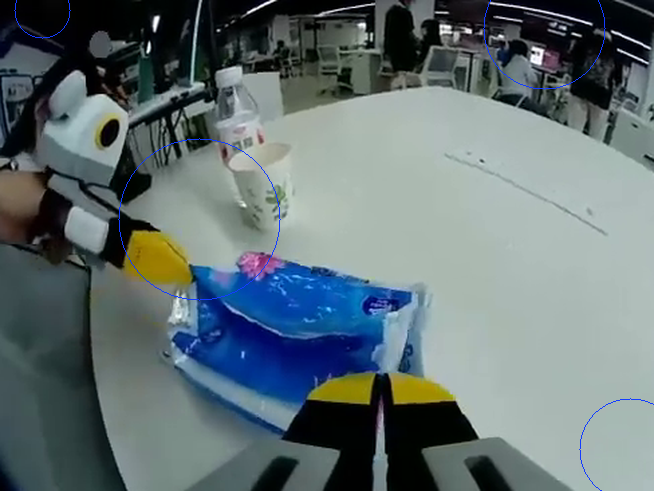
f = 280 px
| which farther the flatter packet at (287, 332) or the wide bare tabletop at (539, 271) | the wide bare tabletop |
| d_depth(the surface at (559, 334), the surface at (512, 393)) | 0.9 inches |
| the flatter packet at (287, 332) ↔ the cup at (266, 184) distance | 6.6 inches |
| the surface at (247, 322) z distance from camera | 6.5 inches |
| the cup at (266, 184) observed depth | 10.8 inches |
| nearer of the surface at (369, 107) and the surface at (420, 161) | the surface at (420, 161) |
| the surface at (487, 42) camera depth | 93.4 inches |
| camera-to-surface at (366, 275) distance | 9.8 inches |
